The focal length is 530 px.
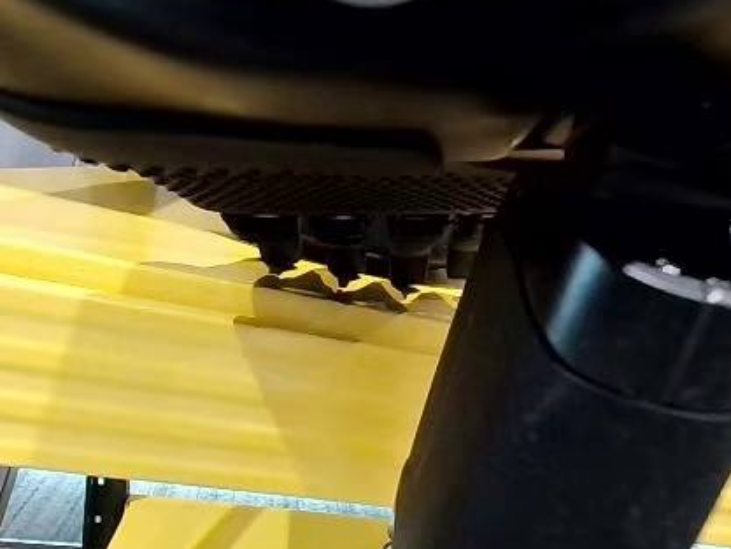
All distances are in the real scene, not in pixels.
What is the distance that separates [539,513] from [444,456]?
15mm

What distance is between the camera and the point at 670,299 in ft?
0.18

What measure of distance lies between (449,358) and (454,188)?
2.5cm

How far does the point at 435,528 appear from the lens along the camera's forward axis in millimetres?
78

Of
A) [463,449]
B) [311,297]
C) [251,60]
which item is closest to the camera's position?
[251,60]

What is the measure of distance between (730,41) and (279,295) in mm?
86

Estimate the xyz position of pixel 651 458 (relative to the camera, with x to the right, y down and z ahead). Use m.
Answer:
(0.034, 0.022, 0.061)

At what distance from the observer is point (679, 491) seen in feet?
0.20

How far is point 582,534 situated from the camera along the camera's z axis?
66 millimetres

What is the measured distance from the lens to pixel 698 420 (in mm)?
58

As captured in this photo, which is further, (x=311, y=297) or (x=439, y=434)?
(x=311, y=297)

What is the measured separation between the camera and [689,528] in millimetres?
63

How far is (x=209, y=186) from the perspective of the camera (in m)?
0.08

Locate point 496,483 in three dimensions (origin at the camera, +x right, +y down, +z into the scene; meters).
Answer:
(0.018, 0.028, 0.069)

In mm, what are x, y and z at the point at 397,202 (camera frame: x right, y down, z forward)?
(5, -11, 81)

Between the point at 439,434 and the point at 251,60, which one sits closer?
the point at 251,60

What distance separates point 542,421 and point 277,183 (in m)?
0.05

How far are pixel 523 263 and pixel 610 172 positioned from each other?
0.046ft

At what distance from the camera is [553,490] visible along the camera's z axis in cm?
6.5

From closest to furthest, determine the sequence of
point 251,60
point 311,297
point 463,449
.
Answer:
point 251,60 → point 463,449 → point 311,297

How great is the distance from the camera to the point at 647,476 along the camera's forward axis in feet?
0.20

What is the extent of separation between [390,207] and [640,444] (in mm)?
48
